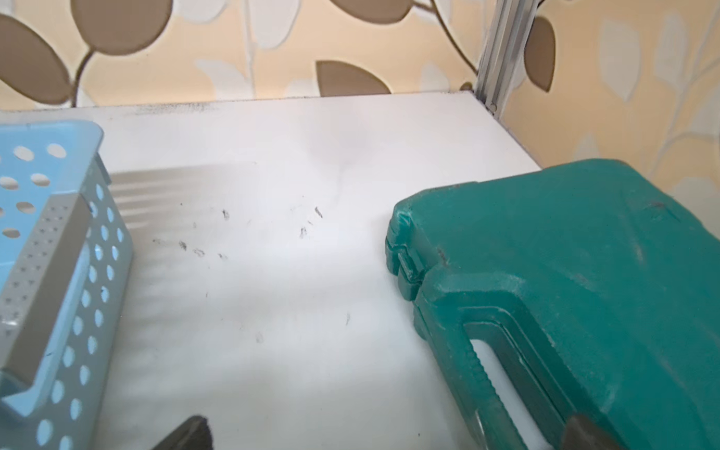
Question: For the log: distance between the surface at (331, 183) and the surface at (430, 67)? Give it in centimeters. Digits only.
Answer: 27.7

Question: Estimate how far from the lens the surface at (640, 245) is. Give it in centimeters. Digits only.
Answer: 20.3

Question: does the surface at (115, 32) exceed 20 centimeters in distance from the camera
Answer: Yes

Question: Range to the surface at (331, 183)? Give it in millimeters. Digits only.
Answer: 322

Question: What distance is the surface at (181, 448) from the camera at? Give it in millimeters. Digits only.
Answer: 84

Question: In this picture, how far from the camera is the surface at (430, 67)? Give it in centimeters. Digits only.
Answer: 50.0

